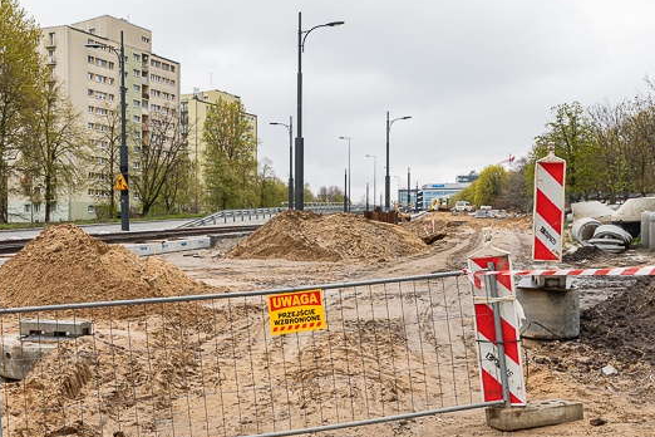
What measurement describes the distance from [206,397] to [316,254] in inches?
600

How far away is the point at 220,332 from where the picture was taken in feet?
33.2

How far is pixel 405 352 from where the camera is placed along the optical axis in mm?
8720

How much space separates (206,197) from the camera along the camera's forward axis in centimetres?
6928

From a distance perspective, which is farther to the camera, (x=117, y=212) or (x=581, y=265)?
(x=117, y=212)

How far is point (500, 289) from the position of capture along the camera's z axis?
5424 mm

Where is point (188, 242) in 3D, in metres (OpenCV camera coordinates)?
(-5.06, 0.89, 25.11)

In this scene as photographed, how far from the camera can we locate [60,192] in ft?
171

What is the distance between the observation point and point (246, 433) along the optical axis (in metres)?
5.74

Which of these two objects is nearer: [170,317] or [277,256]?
[170,317]

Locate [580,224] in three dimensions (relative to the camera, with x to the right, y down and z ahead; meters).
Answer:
(9.18, 0.24, 26.76)

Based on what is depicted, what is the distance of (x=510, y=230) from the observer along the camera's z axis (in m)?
39.7

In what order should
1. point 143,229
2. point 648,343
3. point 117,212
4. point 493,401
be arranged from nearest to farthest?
point 493,401 → point 648,343 → point 143,229 → point 117,212

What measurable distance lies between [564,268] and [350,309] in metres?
9.34

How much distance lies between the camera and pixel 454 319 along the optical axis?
1100cm

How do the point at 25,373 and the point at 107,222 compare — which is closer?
the point at 25,373

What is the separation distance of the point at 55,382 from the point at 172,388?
3.97 ft

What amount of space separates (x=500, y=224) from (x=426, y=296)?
39266mm

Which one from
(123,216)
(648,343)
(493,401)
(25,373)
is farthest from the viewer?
(123,216)

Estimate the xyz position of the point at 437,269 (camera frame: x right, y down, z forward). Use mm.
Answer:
(2945, 1399, 19411)

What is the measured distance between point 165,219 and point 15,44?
58.7 ft

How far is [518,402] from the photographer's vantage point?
5572mm

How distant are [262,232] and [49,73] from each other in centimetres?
2948
